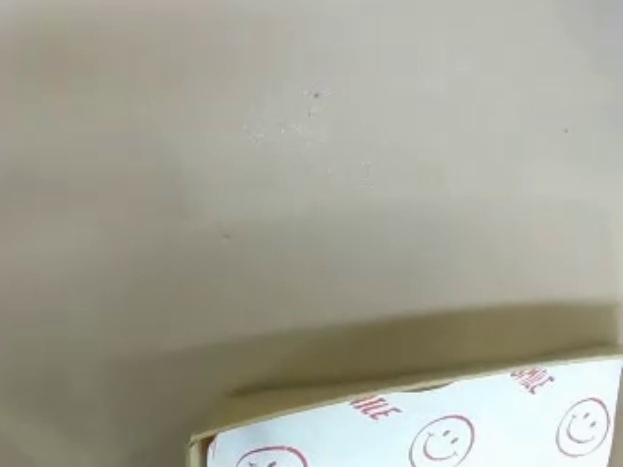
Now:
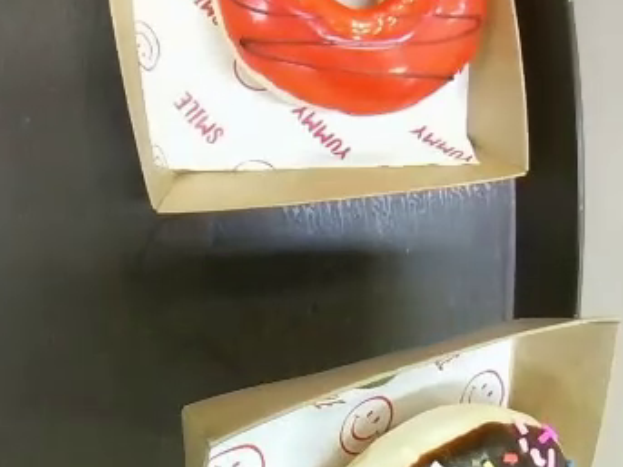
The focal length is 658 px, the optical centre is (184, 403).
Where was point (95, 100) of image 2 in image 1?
out of view
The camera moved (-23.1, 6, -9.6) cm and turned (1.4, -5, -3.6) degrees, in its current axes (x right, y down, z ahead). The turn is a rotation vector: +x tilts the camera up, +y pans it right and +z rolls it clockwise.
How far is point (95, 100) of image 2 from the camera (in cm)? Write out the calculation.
Same point in image 1: out of view, so can't triangulate
Depth by eye ~ 22.4 cm
